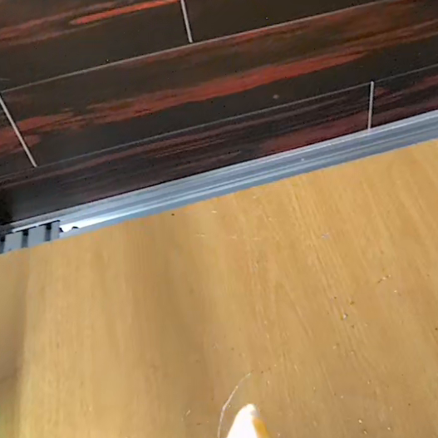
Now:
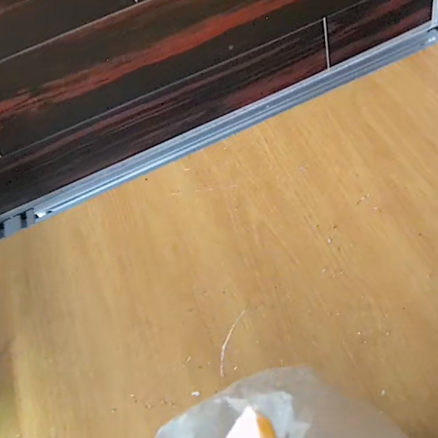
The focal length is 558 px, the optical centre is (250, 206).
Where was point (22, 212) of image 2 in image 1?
[48, 222]
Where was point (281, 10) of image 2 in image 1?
[331, 69]
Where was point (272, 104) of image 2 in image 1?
[307, 157]
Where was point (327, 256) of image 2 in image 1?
[341, 333]
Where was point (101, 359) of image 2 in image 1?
[103, 394]
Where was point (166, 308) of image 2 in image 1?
[174, 355]
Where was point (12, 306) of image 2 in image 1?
[24, 320]
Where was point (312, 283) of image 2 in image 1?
[322, 359]
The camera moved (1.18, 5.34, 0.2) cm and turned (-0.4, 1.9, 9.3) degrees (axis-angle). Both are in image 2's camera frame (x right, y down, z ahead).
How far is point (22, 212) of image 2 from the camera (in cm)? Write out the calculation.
Same point in image 1: (48, 222)
Lens distortion: small
Corrected for the turn = (48, 222) rotated by (0.4, -1.9, -9.3) degrees = (32, 253)
Parallax in y = 253 - 212 = 41 px
Pixels from centre = 253 - 206 = 47 px
Depth = (focal length × move down - pixels from centre × move ahead) / parallax = (558 × 5.34 - 47 × 0.2) / 41 = (2979.72 - 9.4) / 41 = 2970.32 / 41 = 72.4 cm
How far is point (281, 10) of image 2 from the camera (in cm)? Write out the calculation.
Same point in image 1: (331, 69)
Lens distortion: small, but non-square pixels can throw off triangulation
Depth by eye ≈ 71.8 cm
